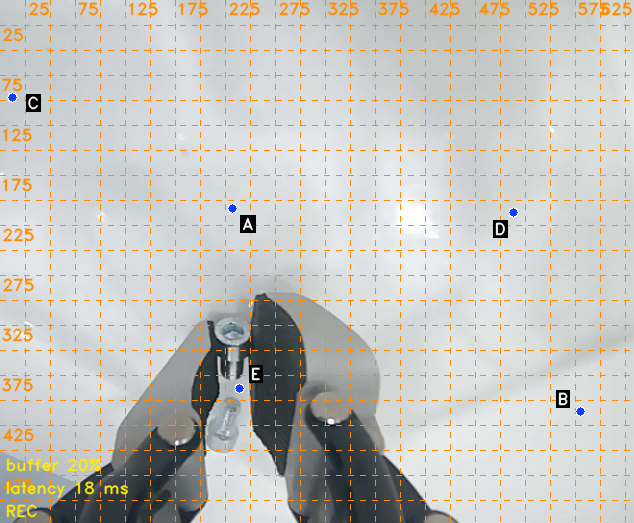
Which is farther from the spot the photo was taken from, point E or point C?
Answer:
point E
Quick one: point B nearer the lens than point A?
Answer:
No.
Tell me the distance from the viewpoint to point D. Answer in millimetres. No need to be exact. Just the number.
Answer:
110
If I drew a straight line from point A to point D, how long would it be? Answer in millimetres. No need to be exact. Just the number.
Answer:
73
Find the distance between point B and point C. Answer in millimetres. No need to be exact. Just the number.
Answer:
205
